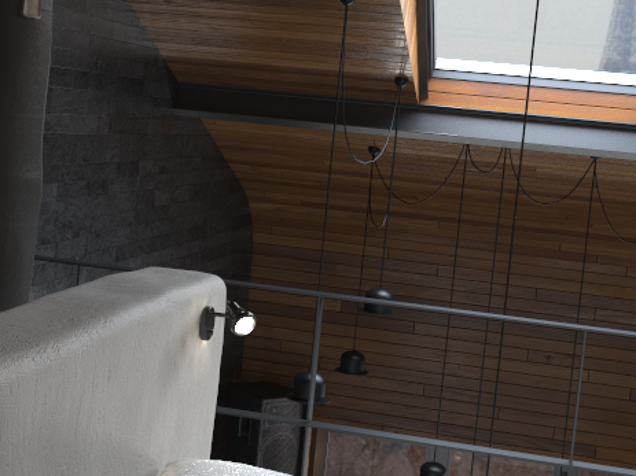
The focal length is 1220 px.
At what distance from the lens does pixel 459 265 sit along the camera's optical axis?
8.86 metres

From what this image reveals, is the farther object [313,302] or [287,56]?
[313,302]

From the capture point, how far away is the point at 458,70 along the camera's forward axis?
6.69 m

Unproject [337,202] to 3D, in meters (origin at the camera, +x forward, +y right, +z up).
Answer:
(8.60, 0.13, 0.25)

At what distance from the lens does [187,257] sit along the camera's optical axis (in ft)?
24.6

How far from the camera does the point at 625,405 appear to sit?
8.74m

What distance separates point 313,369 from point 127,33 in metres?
2.36

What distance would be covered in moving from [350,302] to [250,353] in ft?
2.85

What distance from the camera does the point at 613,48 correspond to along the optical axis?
6390 millimetres

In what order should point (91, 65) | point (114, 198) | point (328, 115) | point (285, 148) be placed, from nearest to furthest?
point (91, 65) → point (114, 198) → point (328, 115) → point (285, 148)

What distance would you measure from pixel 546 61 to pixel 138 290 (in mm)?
4262

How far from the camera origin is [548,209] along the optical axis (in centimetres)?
801

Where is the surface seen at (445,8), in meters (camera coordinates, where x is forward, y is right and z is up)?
(6.39, 0.67, 1.21)

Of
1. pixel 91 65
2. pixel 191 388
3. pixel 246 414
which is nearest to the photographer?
pixel 191 388

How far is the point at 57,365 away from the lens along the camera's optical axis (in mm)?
2128

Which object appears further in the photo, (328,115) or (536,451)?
(536,451)

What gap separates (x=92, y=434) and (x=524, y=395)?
6.84m

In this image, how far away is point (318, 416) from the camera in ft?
30.1

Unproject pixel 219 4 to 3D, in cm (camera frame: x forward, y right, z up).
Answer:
(586, -48, 113)

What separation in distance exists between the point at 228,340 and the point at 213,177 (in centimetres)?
144

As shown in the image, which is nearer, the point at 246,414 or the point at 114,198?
the point at 246,414

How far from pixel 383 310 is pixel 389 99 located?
1166 millimetres

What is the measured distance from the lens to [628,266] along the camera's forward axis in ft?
28.1
